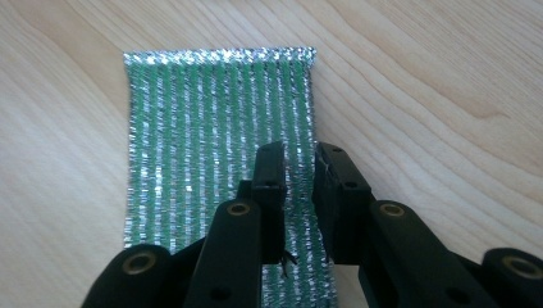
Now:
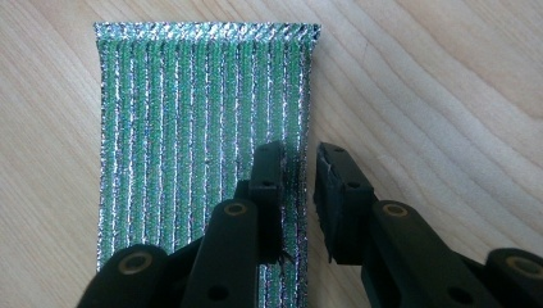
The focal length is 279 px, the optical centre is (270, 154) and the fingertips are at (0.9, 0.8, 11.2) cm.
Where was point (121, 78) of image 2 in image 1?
[149, 95]
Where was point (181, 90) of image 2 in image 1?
[204, 101]
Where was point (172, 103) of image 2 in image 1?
[196, 113]
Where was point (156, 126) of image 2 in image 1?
[182, 133]
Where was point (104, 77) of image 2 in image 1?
[133, 94]
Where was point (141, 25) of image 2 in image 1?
[165, 52]
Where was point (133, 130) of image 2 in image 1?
[161, 138]
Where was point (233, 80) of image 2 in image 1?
[250, 91]
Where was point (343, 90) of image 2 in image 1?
[337, 102]
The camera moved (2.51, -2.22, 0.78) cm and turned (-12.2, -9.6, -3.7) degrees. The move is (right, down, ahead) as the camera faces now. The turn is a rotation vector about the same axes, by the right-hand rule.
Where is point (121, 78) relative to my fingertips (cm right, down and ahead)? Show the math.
In image 1: (149, 95)
Lens distortion: small
Without the rotation = (149, 95) rotated by (12.2, 9.6, 3.7) degrees = (201, 28)
Disparity in x = 201 − 121 = 80 px
Pixels from centre = 201 − 270 = -69 px
Depth = (focal length × move right − pixels from centre × move ahead) ÷ disparity = (279 × 2.51 − (-69) × 0.78) ÷ 80 = (700.29 − (-53.82)) ÷ 80 = 754.11 ÷ 80 = 9.4 cm
Right of the camera = (x − centre x) × depth ÷ focal length = (121 − 270) × 9.4 ÷ 279 = -5.0 cm
Down from the camera = (y − centre y) × depth ÷ focal length = (78 − 154) × 9.4 ÷ 279 = -2.6 cm
From the fingertips = (right, down, depth) − fingertips = (-5.0, -2.6, 9.4) − (0.9, 0.8, 11.2) = (-5.9, -3.4, -1.8) cm
Is that point where the fingertips would close? no
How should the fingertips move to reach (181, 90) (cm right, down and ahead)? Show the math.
In image 1: (204, 101)
Lens distortion: small
Without the rotation = (204, 101) rotated by (12.2, 9.6, 3.7) degrees = (255, 35)
Disparity in x = 255 − 181 = 74 px
Pixels from centre = 255 − 270 = -15 px
Depth = (focal length × move right − pixels from centre × move ahead) ÷ disparity = (279 × 2.51 − (-15) × 0.78) ÷ 74 = (700.29 − (-11.7)) ÷ 74 = 711.99 ÷ 74 = 9.6 cm
Right of the camera = (x − centre x) × depth ÷ focal length = (181 − 270) × 9.6 ÷ 279 = -3.1 cm
Down from the camera = (y − centre y) × depth ÷ focal length = (90 − 154) × 9.6 ÷ 279 = -2.2 cm
From the fingertips = (right, down, depth) − fingertips = (-3.1, -2.2, 9.6) − (0.9, 0.8, 11.2) = (-4.0, -3.0, -1.6) cm
Is that point where the fingertips would close? no
